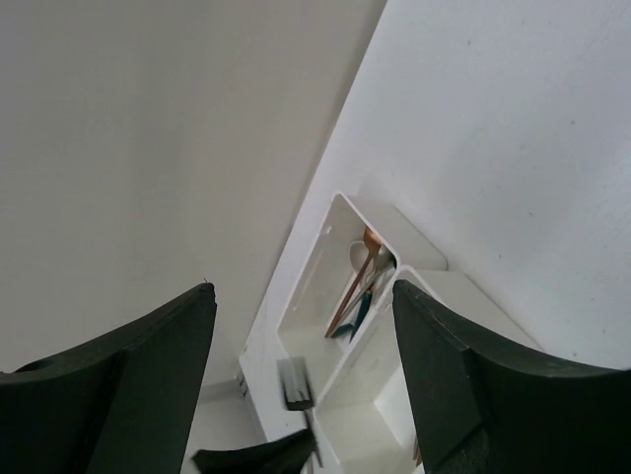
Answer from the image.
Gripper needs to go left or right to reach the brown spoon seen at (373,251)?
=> right
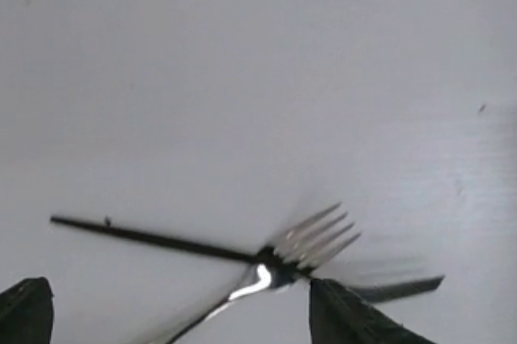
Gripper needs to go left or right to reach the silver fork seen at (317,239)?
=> right
